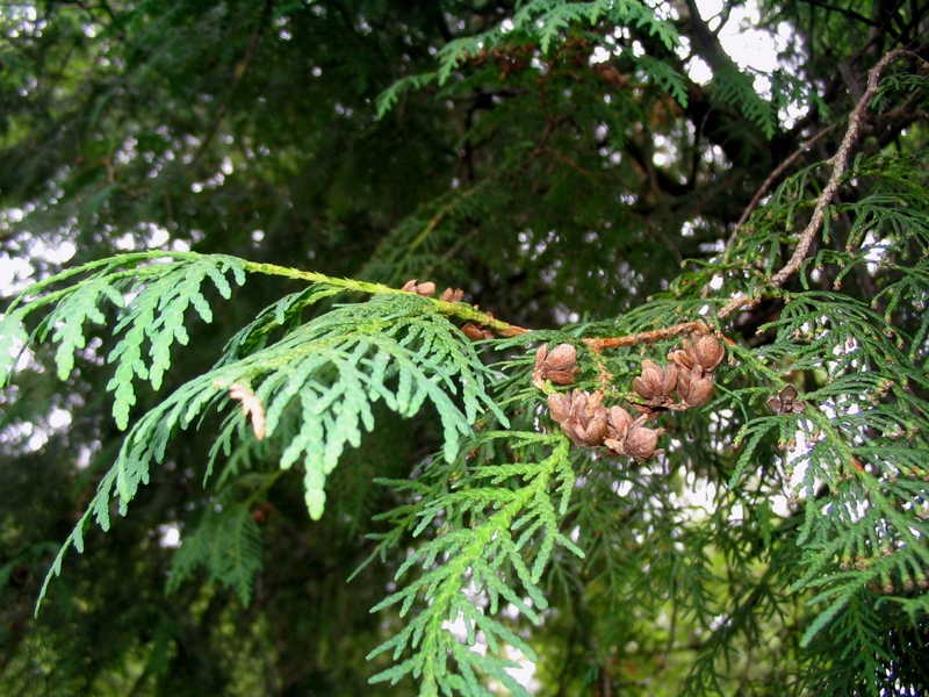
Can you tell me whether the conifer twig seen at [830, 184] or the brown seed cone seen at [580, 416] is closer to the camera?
brown seed cone
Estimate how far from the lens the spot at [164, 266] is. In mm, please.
198
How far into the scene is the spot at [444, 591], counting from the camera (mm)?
169
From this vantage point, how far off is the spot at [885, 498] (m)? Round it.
0.17
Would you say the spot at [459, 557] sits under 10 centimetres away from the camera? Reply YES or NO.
NO
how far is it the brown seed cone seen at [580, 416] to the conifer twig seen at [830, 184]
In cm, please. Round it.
8
